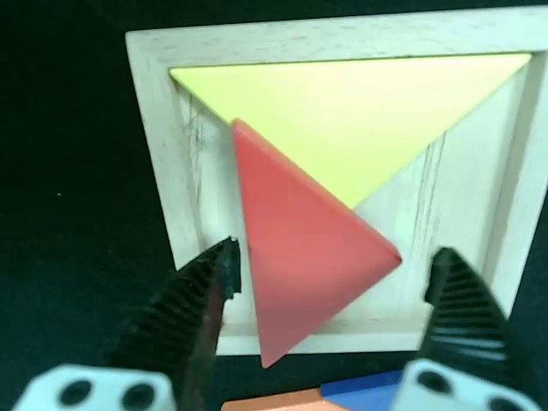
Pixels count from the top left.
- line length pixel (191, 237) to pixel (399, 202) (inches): 3
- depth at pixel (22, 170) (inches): 5
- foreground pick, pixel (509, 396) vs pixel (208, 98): pixel (509, 396)
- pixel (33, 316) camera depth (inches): 6
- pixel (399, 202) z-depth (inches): 5
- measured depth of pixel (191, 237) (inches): 5
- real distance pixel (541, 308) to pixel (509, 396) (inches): 4
